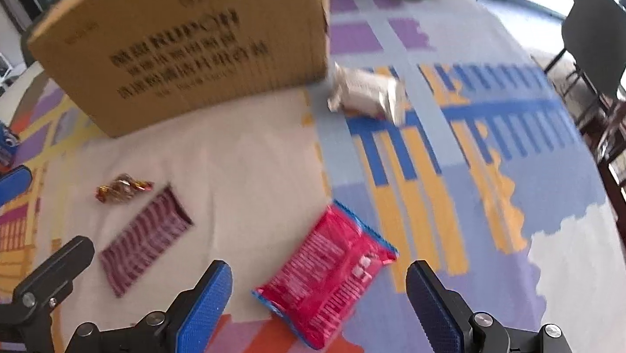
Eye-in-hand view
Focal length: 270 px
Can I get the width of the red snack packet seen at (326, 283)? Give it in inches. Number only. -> 1.9
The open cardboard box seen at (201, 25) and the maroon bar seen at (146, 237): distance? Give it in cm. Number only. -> 16.0
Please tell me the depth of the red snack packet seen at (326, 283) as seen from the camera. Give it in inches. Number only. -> 6.0
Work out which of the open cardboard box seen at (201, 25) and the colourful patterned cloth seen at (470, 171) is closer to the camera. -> open cardboard box
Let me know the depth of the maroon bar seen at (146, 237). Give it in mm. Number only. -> 176
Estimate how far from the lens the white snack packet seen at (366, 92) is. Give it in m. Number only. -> 0.196
